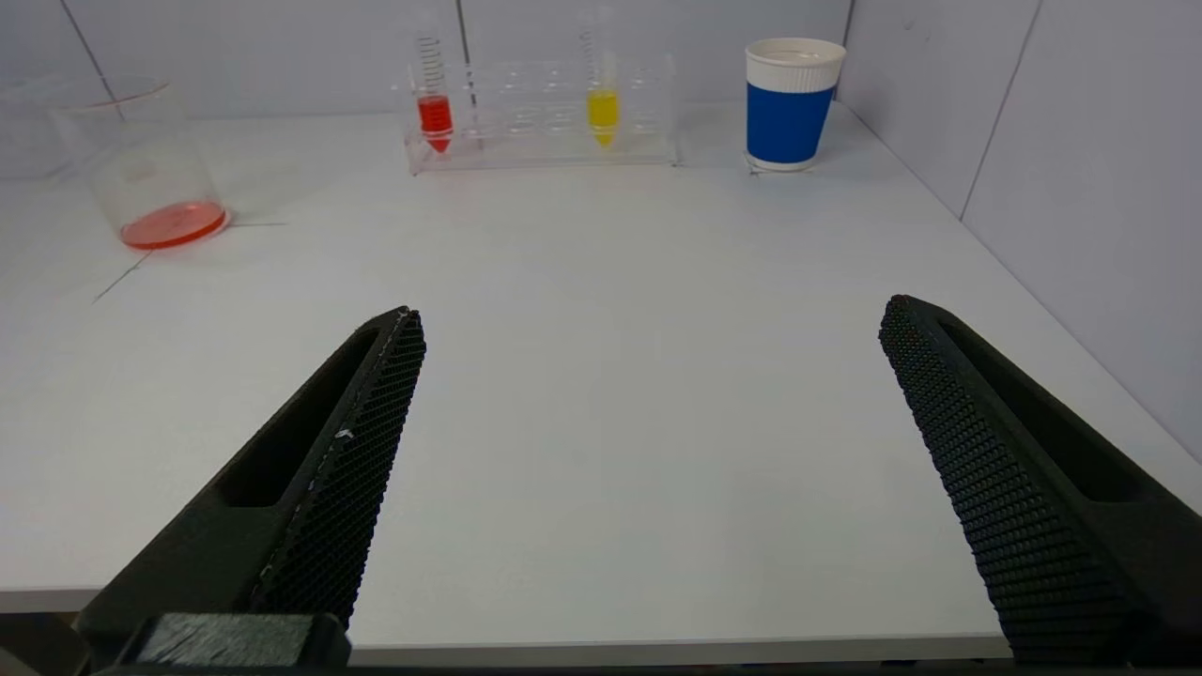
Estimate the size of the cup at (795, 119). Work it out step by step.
Physical span ≈ 11.1 cm
Opposite edges: (795, 38), (795, 170)
Apparent span = 170 − 38 = 132 px
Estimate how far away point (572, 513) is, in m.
0.256
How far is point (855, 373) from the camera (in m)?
0.318
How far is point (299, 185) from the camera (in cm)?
53.0
